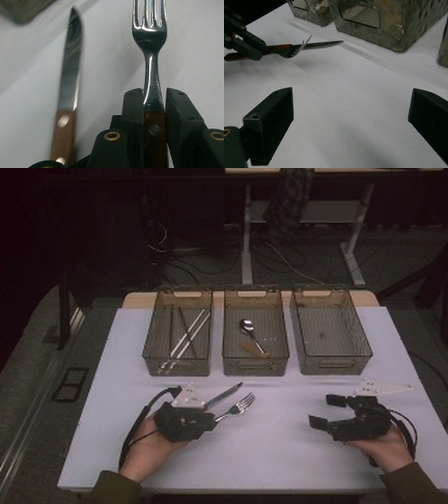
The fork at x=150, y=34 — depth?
10.9 cm.

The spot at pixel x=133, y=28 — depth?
11.3 cm.

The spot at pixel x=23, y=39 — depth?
17.9 cm.

